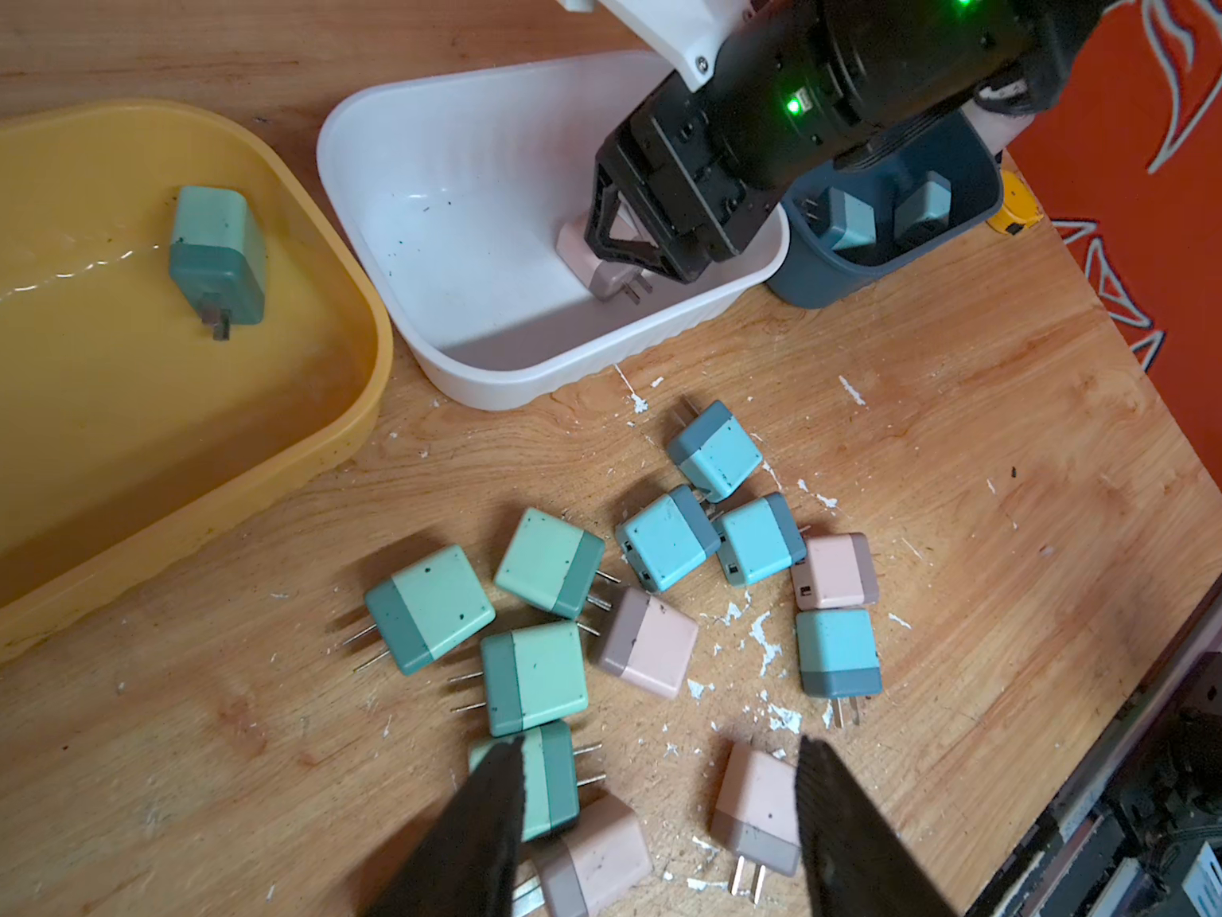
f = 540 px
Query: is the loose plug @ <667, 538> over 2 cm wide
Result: yes
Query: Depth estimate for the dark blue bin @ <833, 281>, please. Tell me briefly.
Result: Approximately 36.5 cm.
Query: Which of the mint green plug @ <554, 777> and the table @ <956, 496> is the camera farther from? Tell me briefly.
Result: That would be the table.
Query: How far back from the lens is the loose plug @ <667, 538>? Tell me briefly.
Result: That's 29.4 cm.
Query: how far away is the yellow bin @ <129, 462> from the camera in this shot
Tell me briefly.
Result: Looks like 24.0 cm.
